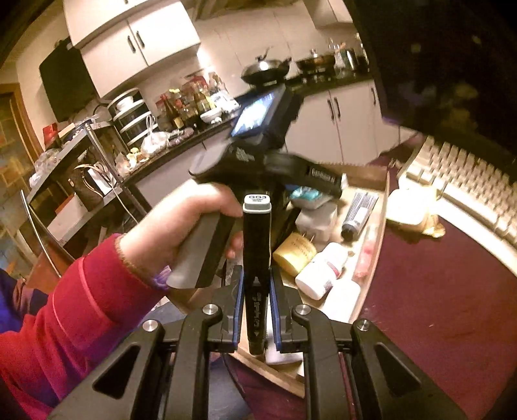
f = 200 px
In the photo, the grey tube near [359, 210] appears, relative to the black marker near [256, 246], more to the right.
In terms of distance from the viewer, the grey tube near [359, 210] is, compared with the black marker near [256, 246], farther.
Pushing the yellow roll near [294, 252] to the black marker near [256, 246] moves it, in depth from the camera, closer
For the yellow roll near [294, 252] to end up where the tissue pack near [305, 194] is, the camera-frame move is 26 mm right, 67 mm up and 56 mm forward.
